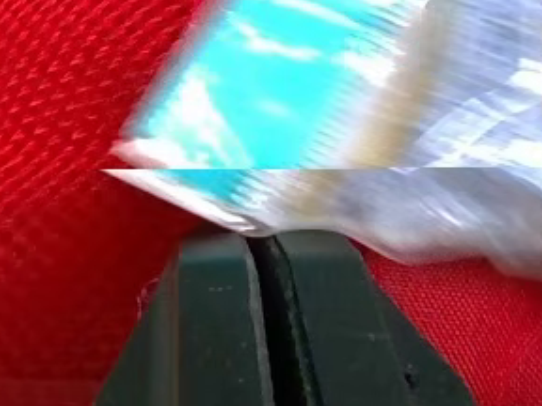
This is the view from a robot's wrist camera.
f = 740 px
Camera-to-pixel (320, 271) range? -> 7.5cm
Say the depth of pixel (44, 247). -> 10.8cm
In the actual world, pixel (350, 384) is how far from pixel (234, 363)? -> 1.0cm
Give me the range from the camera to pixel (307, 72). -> 10.4cm
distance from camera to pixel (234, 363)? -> 6.4cm
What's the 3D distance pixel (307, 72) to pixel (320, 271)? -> 3.8cm
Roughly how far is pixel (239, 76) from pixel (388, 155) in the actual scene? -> 2.3cm
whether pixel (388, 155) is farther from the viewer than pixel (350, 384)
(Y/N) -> Y
